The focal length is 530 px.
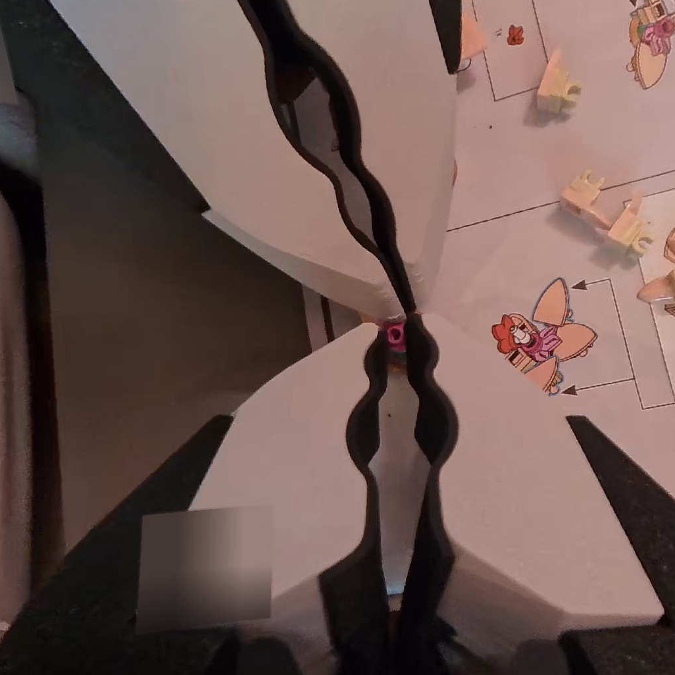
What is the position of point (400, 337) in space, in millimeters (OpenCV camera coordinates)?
(19, 1, 145)

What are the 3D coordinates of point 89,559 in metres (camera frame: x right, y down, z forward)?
(-0.032, 0.030, 0.073)

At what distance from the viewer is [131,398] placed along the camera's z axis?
0.616 ft

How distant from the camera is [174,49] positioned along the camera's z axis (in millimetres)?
102

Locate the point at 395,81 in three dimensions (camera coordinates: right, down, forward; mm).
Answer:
(13, -51, 110)

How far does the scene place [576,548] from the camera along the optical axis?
6.6 centimetres

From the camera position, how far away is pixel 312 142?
178 mm

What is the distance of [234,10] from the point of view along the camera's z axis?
10.1cm

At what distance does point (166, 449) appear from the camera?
0.180 meters

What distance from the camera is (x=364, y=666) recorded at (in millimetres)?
141

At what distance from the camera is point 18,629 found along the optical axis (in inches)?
2.58

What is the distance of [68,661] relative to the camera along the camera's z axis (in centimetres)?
6.1
